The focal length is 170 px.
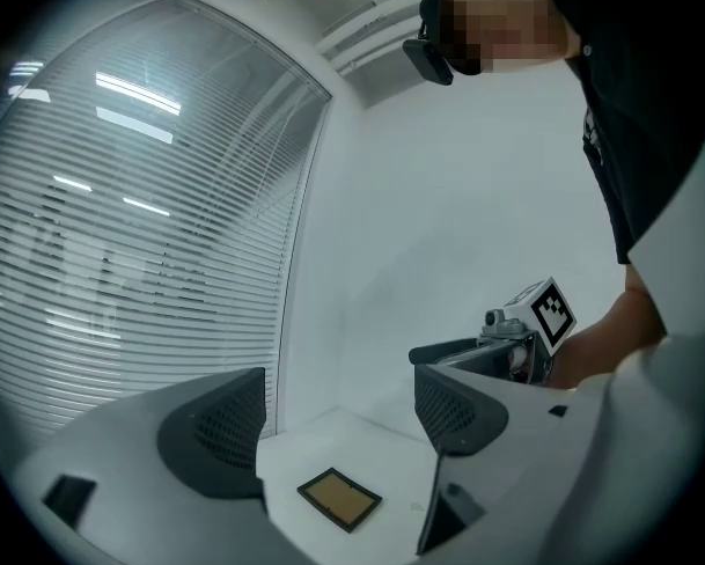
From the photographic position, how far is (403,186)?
69.6 centimetres

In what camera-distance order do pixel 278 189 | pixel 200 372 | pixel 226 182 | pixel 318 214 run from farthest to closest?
1. pixel 318 214
2. pixel 278 189
3. pixel 226 182
4. pixel 200 372

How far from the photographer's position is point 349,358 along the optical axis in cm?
69.5

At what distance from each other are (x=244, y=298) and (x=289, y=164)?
49.7cm

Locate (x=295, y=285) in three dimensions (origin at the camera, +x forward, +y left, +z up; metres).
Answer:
(0.556, 0.186, -0.010)

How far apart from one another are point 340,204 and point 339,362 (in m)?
0.69

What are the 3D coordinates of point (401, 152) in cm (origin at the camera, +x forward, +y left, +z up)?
(73.3, -24.2, 64.7)

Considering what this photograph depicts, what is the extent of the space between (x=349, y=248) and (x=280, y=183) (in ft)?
1.27

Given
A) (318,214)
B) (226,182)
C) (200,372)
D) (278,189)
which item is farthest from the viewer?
(318,214)

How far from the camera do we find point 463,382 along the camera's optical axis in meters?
0.06

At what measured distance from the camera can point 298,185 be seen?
0.59 metres

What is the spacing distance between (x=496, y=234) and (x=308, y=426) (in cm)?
92.8

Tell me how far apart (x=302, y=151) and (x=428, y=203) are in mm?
548

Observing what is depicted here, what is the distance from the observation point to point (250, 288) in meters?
0.47

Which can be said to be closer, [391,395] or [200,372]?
[200,372]

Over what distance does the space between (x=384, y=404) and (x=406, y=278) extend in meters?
0.48

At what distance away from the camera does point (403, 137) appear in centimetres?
73.9

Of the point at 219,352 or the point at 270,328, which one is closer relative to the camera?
the point at 219,352

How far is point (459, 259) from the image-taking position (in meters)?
0.54

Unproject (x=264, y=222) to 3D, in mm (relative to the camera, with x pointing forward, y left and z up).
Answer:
(498, 275, 187)

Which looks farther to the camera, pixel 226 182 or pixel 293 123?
pixel 293 123

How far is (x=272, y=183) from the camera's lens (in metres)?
0.51

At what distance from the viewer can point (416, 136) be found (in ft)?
2.30
